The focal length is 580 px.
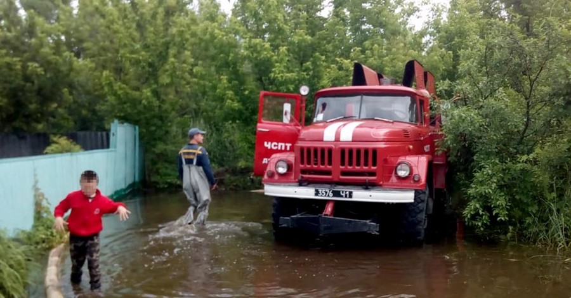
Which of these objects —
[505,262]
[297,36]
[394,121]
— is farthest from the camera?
[297,36]

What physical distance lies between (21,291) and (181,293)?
1.58 metres

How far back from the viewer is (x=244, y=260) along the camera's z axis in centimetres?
789

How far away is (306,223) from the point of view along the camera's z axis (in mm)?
8250

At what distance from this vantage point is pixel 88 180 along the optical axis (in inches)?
243

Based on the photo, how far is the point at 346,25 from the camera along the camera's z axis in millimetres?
18422

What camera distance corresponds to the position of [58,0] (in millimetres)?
21922

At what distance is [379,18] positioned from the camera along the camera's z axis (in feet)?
58.3

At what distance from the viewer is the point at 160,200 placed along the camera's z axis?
1527cm

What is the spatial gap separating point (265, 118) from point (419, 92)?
2665mm

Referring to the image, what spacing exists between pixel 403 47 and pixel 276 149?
8193 mm

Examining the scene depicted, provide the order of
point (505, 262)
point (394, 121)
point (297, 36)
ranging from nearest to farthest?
1. point (505, 262)
2. point (394, 121)
3. point (297, 36)

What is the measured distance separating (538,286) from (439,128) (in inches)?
171

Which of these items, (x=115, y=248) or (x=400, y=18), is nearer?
(x=115, y=248)

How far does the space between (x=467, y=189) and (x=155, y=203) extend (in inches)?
316

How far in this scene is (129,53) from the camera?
17.5 m

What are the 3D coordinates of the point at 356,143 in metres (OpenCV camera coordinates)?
(1.00, -0.08, 8.30)

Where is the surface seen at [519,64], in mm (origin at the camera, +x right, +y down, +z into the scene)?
(3628, -1301, 9039)

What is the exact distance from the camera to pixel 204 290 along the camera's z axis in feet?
21.1

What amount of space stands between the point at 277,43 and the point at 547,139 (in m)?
8.98

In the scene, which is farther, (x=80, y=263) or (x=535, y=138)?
(x=535, y=138)

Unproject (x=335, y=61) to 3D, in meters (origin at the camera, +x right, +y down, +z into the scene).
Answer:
(1.49, -2.59, 17.23)
